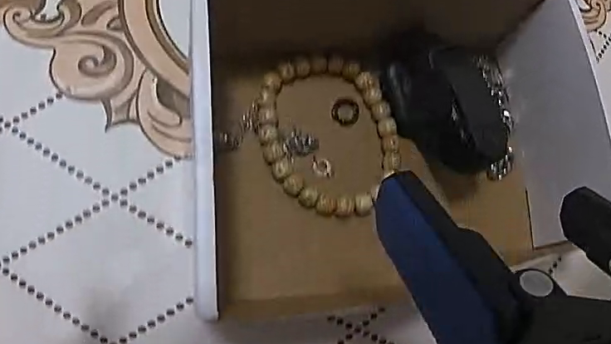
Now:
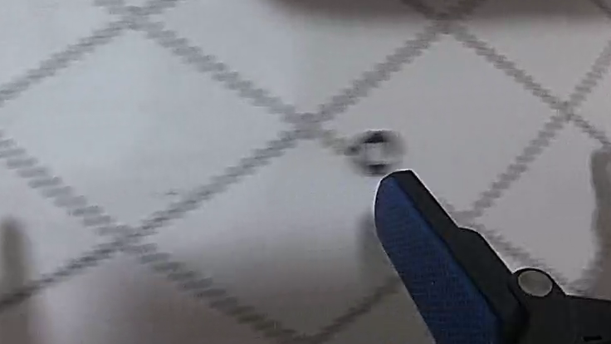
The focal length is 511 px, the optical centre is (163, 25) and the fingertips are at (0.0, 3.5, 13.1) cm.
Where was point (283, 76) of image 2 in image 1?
out of view
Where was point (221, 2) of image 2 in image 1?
[179, 331]
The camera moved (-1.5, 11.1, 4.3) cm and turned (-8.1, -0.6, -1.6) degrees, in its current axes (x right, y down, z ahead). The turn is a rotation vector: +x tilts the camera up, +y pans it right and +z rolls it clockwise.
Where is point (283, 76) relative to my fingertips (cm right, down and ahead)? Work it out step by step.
In image 1: out of view, so can't triangulate
Estimated depth: about 15.5 cm
Right of the camera = (x - centre x) * depth / focal length = (283 - 163) * 15.5 / 511 = 3.6 cm
Down from the camera = (y - centre y) * depth / focal length = (76 - 25) * 15.5 / 511 = 1.5 cm
From the fingertips = (right, down, depth) - fingertips = (3.6, 1.5, 15.5) - (0.0, 3.5, 13.1) = (3.6, -2.0, 2.4) cm
Would closing now pinch that exact spot? no
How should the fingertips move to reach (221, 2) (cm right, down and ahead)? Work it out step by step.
In image 1: (179, 331)
Lens distortion: too large to triangulate
Estimated depth: about 16.4 cm
Right of the camera = (x - centre x) * depth / focal length = (221 - 163) * 16.4 / 511 = 1.9 cm
Down from the camera = (y - centre y) * depth / focal length = (2 - 25) * 16.4 / 511 = -0.7 cm
From the fingertips = (right, down, depth) - fingertips = (1.9, -0.7, 16.4) - (0.0, 3.5, 13.1) = (1.9, -4.2, 3.3) cm
Would closing now pinch that exact spot? no
